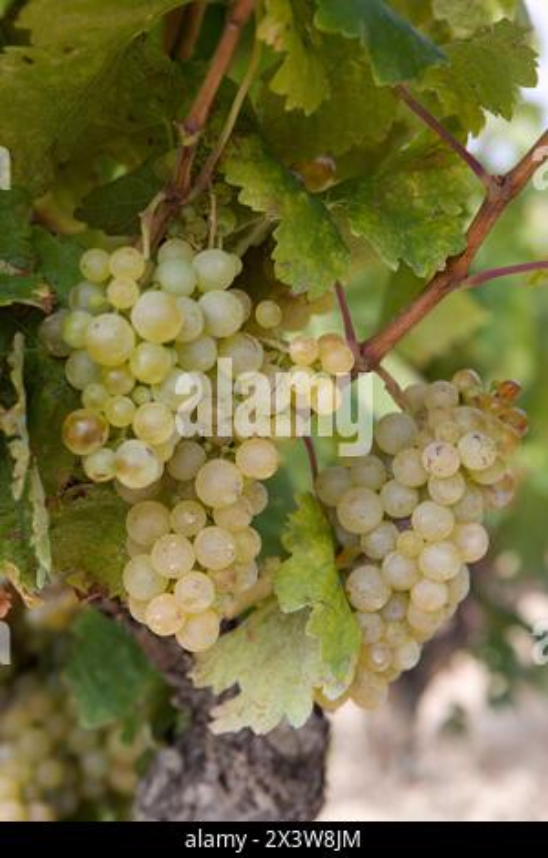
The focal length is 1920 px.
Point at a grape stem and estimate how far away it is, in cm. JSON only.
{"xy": [446, 136], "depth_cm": 66.3}
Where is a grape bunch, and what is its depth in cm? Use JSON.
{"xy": [147, 435], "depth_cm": 60.5}
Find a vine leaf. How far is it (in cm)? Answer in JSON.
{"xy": [318, 588], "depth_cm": 65.7}
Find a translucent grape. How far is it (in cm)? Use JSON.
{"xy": [110, 340], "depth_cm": 60.1}
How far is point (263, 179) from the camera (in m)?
0.64
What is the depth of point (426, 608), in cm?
68.3
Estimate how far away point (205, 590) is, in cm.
63.6
